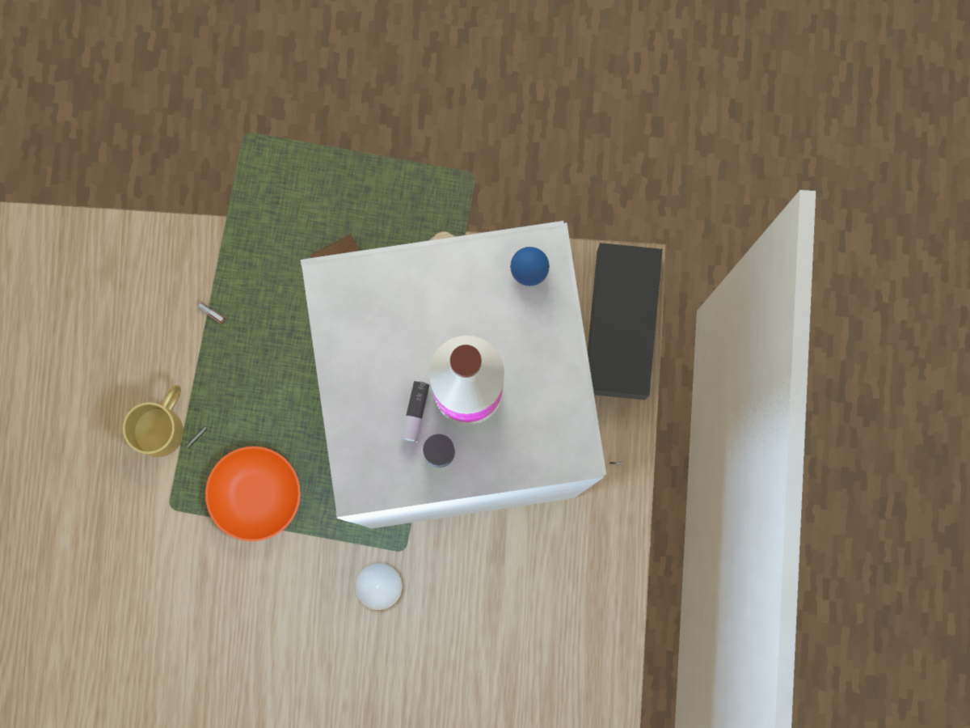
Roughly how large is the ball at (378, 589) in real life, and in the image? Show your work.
Actual span ~ 6.5 cm
Opposite edges: (378, 563), (378, 609)
Span in the image = 609 - 563 = 46 px
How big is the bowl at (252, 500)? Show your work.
Actual span ~ 13.5 cm
Opposite edges: (252, 446), (252, 540)
Span in the image = 540 - 446 = 94 px
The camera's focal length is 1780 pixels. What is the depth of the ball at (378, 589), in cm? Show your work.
Depth = focal length * actual span / span in the image = 1780 * 6.5 / 46 = 251.5 cm
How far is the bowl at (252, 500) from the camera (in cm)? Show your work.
Depth = focal length * actual span / span in the image = 1780 * 13.5 / 94 = 255.6 cm
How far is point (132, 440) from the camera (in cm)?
255.2
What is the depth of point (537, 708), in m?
2.555
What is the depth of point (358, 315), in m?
1.983
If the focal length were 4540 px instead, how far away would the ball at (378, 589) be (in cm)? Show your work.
Depth = focal length * actual span / span in the image = 4540 * 6.5 / 46 = 641.5 cm
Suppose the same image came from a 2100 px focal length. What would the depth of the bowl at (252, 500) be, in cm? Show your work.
Depth = focal length * actual span / span in the image = 2100 * 13.5 / 94 = 301.6 cm
